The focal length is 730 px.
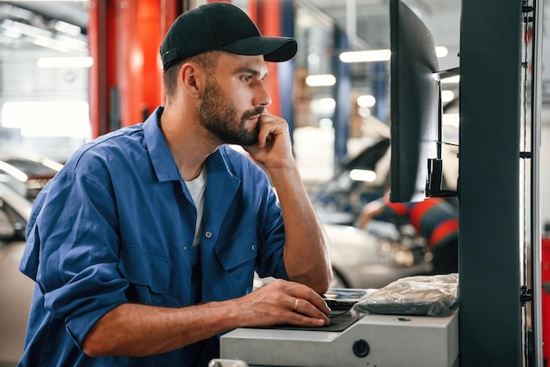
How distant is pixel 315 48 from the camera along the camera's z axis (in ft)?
19.2

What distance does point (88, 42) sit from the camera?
12.3ft

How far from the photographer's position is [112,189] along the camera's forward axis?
60.0 inches

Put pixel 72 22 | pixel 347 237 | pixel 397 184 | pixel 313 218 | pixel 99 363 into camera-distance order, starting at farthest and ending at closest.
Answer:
pixel 347 237
pixel 72 22
pixel 313 218
pixel 99 363
pixel 397 184

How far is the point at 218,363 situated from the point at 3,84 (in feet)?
11.1

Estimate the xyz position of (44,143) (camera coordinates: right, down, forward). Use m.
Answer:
(-1.37, -0.24, 4.32)

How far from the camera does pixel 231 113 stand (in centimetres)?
165

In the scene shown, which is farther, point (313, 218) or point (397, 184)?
point (313, 218)

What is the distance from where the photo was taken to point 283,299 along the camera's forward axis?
51.4 inches

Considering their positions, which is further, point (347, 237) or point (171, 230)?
point (347, 237)

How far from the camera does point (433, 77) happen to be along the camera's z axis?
57.4 inches

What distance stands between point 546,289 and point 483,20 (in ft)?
5.01

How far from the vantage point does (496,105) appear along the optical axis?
1.23 m

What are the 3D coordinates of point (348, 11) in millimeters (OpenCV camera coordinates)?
(625, -1468, 6180)

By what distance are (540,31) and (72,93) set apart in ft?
10.1

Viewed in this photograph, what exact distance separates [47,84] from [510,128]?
3.34m

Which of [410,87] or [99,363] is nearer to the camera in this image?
[410,87]

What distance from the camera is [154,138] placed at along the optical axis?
1.69 meters

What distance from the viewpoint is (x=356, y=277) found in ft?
16.9

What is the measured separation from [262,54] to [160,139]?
31cm

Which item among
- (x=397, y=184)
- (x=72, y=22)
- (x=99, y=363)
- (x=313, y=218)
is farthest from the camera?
(x=72, y=22)

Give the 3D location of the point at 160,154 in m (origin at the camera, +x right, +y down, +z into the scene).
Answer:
(-0.26, -0.07, 1.65)

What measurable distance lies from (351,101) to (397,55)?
481cm
